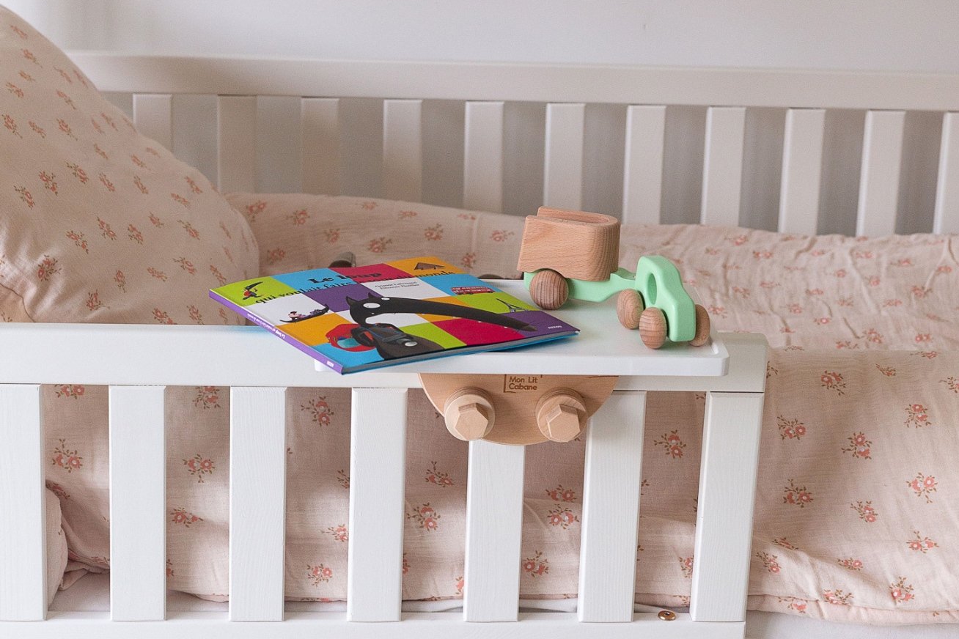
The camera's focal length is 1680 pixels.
The white vertical slat seen at 255,503 sits 1.23 m from the camera.
Seen from the camera, the children's picture book seen at 388,314 lies at a depth of 1.21 m.
The range from the camera to the wooden toy truck seen at 598,277 is 1.28 m.
